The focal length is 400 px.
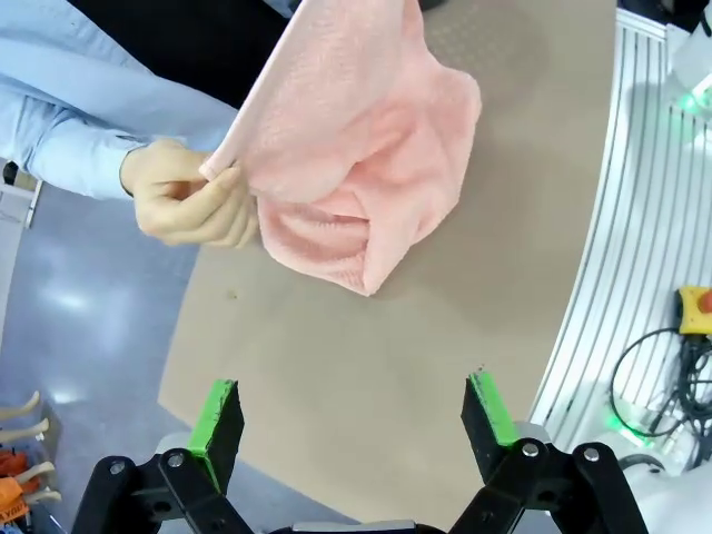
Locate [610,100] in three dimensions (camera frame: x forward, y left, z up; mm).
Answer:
(502, -400, 271)

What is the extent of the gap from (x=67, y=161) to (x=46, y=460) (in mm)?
2861

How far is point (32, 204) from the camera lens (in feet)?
7.558

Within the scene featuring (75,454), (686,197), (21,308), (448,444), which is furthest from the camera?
(21,308)

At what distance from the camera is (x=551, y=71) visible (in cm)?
53.5

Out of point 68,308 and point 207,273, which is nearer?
point 207,273

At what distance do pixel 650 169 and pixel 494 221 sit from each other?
0.387 m

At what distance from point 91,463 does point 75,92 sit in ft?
7.612

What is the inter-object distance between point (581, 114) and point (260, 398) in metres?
0.673

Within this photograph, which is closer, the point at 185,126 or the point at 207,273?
the point at 185,126

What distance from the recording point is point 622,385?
575 mm

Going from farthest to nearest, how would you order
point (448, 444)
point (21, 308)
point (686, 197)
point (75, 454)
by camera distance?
point (21, 308)
point (75, 454)
point (686, 197)
point (448, 444)

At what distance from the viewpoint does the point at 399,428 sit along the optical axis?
1.786 ft

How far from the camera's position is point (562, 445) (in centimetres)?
59.9

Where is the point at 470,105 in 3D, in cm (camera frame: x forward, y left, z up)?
(53.5, -16.7, 24.5)

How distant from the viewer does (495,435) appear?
107 mm

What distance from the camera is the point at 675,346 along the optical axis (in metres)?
0.550

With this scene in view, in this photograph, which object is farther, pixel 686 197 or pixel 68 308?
pixel 68 308

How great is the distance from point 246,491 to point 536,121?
5.554 feet

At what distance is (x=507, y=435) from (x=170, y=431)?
6.378 feet

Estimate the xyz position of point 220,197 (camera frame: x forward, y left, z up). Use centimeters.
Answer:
(28.0, 9.8, 5.6)

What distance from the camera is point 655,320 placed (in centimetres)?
57.3

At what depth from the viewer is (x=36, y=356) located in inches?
83.04
